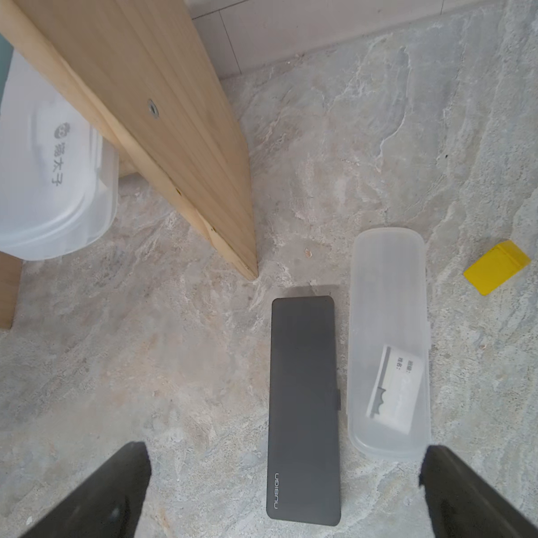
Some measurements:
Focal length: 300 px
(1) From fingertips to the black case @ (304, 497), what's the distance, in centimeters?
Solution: 23.7 centimeters
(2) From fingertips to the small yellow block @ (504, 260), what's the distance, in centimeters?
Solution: 29.6 centimeters
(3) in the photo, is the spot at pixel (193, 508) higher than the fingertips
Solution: no
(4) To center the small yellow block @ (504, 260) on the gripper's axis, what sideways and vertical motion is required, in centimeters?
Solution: 21.0 centimeters to the right / 2.1 centimeters down
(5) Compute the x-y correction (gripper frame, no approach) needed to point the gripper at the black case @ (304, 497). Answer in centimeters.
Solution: 1.9 centimeters to the right / 20.9 centimeters down
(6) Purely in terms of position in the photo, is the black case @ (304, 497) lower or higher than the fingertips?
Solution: lower
